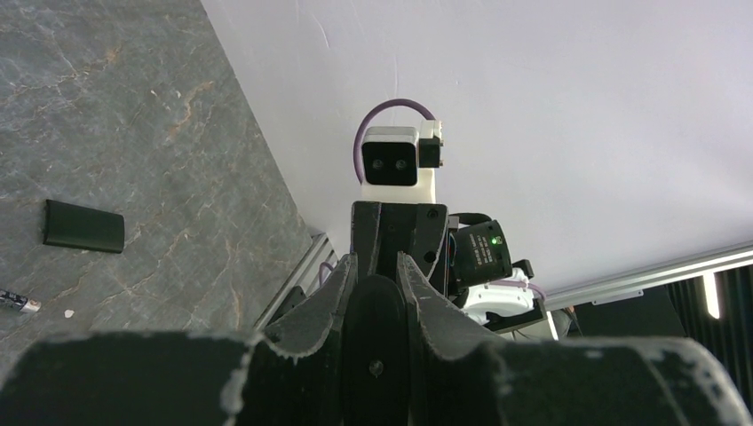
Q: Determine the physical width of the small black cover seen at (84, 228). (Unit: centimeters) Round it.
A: 4 centimeters
